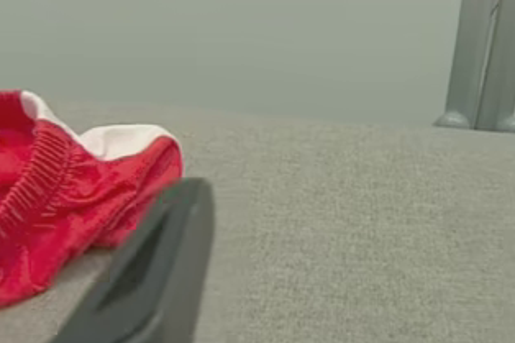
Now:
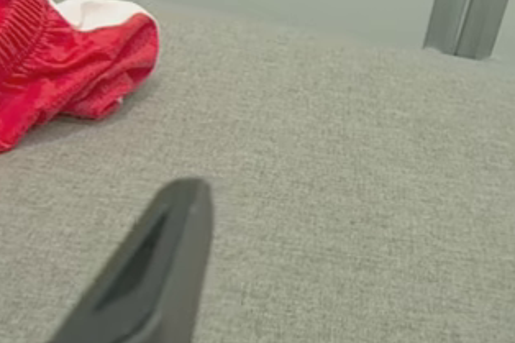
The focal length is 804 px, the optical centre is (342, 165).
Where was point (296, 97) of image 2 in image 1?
[322, 200]
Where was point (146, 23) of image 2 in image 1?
[169, 145]
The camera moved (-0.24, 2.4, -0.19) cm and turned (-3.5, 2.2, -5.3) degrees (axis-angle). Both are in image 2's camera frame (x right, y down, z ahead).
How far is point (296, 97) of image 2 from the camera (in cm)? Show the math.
Match in image 1: (322, 200)
Lens distortion: small
Without the rotation = (322, 200) rotated by (3.5, -2.2, 5.3) degrees = (290, 148)
Parallax in y = 148 - 97 = 51 px
Pixels from centre = 148 - 165 = -17 px
Depth = (focal length * move down - pixels from centre * move ahead) / parallax = (804 * 2.4 - (-17) * (-0.19)) / 51 = (1929.6 - 3.23) / 51 = 1926.37 / 51 = 37.8 cm
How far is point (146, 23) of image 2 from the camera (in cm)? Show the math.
Match in image 1: (169, 145)
Lens distortion: small
Without the rotation = (169, 145) rotated by (3.5, -2.2, 5.3) degrees = (141, 78)
Parallax in y = 78 - 23 = 55 px
Pixels from centre = 78 - 165 = -87 px
Depth = (focal length * move down - pixels from centre * move ahead) / parallax = (804 * 2.4 - (-87) * (-0.19)) / 55 = (1929.6 - 16.53) / 55 = 1913.07 / 55 = 34.8 cm
